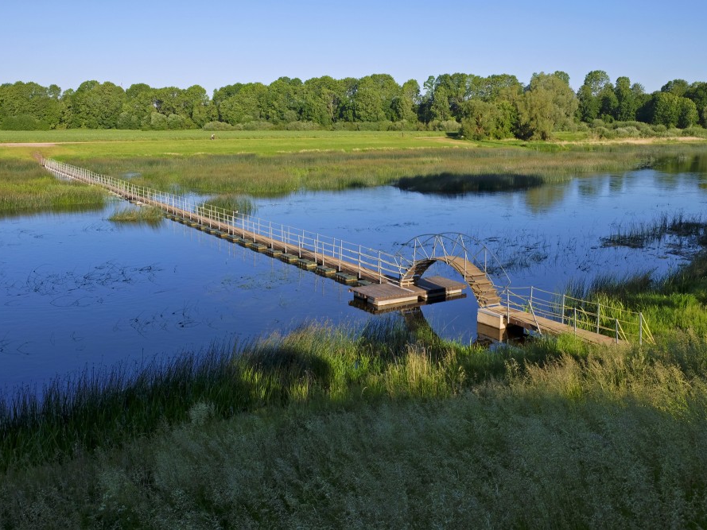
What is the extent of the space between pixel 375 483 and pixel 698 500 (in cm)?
275

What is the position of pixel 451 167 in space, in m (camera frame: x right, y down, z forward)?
(8.56, -8.57, 60.38)

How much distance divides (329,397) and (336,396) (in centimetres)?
16

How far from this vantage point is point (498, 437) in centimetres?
759

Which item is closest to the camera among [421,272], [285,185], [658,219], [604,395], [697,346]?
[604,395]

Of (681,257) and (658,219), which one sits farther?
(658,219)

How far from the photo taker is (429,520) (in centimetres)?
596

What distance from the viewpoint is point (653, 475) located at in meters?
6.34

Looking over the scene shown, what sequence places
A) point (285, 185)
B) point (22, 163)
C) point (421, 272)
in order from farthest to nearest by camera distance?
point (22, 163)
point (285, 185)
point (421, 272)

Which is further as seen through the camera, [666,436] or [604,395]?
[604,395]

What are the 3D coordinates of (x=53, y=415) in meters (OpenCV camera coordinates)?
(-4.89, 2.45, 11.22)

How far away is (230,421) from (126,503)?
3.01 meters

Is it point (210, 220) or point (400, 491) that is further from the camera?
point (210, 220)

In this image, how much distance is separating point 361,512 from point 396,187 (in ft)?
159

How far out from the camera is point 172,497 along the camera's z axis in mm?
7032

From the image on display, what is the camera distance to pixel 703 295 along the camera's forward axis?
56.7ft

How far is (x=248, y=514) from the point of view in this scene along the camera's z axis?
6629mm

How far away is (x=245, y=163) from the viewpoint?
211 ft

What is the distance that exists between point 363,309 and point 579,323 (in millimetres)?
6885

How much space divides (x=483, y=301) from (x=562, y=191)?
3282 centimetres

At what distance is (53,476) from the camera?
27.3 ft

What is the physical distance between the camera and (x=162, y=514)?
6.72 meters

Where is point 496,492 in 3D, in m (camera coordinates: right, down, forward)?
(1.28, 2.03, 6.15)
